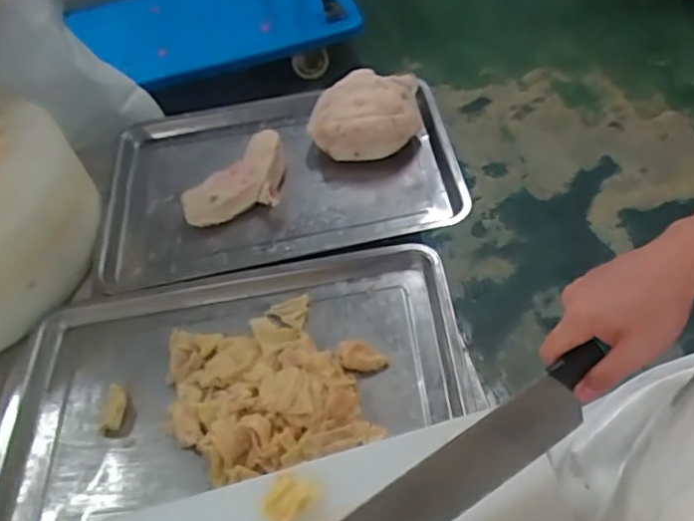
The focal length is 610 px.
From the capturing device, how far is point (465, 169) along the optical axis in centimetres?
209.2

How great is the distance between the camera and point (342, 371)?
0.665 metres

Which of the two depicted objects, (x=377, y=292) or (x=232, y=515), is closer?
(x=232, y=515)

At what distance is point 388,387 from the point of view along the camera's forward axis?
654 millimetres

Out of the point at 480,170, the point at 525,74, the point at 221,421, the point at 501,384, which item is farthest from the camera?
the point at 525,74

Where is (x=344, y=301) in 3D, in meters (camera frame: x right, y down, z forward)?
(-0.002, 0.049, 0.739)

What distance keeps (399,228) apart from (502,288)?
998 millimetres

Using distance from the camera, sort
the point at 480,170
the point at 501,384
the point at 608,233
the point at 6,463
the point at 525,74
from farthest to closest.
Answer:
1. the point at 525,74
2. the point at 480,170
3. the point at 608,233
4. the point at 501,384
5. the point at 6,463

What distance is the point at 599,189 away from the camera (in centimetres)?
189.2

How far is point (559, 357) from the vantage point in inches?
16.37

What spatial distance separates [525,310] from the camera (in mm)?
1649

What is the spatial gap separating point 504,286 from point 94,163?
3.545ft

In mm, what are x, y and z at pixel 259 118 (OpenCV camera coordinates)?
(-136, -228, 1013)

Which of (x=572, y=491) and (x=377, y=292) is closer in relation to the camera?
(x=572, y=491)

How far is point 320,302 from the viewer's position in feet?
2.415

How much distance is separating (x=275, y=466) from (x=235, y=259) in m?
0.299

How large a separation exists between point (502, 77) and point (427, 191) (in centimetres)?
193.3

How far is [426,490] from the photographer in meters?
0.419

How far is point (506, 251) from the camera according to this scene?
70.09 inches

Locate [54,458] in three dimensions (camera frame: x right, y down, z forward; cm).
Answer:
(-29.8, 20.5, 67.3)

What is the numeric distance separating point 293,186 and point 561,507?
566mm

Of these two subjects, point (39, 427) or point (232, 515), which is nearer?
point (232, 515)

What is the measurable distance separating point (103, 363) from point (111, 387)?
0.146 ft
